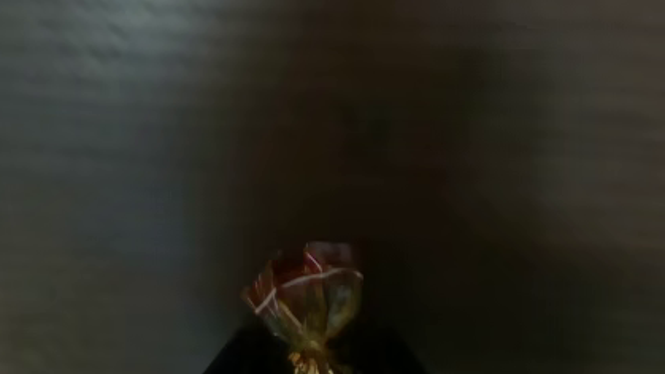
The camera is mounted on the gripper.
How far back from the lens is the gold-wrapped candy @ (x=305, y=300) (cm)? Maybe 8 cm.
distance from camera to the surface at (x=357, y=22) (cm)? It's 8 cm away.
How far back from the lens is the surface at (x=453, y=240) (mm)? Depth: 89 mm.
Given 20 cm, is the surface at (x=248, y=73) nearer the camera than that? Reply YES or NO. YES
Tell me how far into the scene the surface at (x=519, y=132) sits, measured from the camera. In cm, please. The camera is 8 cm from the surface at (x=519, y=132).
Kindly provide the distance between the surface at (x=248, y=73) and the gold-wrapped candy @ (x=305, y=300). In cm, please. Close to 4 cm.
